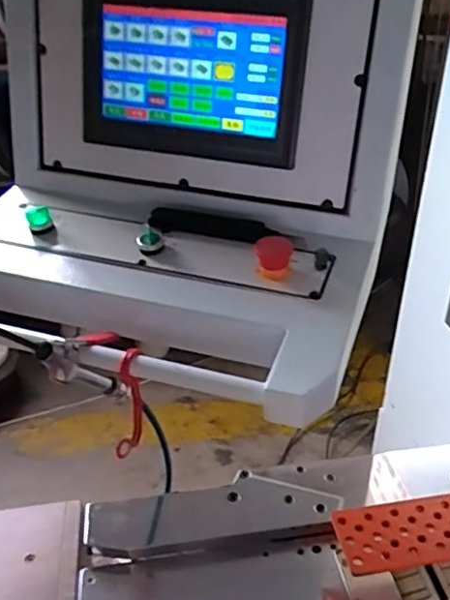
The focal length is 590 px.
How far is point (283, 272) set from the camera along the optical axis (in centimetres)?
62.1

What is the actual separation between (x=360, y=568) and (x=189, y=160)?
0.476 m

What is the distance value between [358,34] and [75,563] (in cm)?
64.0

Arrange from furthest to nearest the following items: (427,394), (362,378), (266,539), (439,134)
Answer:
(362,378) > (427,394) > (439,134) > (266,539)

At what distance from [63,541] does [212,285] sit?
13.32 inches

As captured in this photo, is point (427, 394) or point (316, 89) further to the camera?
point (427, 394)

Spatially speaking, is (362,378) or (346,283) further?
(362,378)

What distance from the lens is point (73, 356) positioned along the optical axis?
1.832ft

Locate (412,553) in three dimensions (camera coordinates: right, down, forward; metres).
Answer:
(0.193, 0.259, 0.589)

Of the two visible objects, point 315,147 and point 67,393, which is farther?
point 67,393

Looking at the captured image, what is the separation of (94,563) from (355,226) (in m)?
0.473

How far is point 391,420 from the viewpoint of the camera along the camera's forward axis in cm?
137.2

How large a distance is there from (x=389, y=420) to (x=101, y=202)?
3.088 ft

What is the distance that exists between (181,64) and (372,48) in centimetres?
20.5

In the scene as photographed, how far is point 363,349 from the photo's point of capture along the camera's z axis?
2.413 meters

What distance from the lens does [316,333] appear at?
551 millimetres

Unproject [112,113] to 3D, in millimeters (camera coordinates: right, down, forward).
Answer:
(-126, -211, 686)

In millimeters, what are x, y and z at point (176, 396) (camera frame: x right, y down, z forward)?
(-173, 351, 2165)

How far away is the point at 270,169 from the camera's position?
0.668 m

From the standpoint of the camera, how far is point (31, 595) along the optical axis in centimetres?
62.9

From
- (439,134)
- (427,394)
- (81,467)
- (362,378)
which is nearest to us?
(439,134)

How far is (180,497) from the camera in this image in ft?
2.363

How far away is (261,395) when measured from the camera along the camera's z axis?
20.32 inches
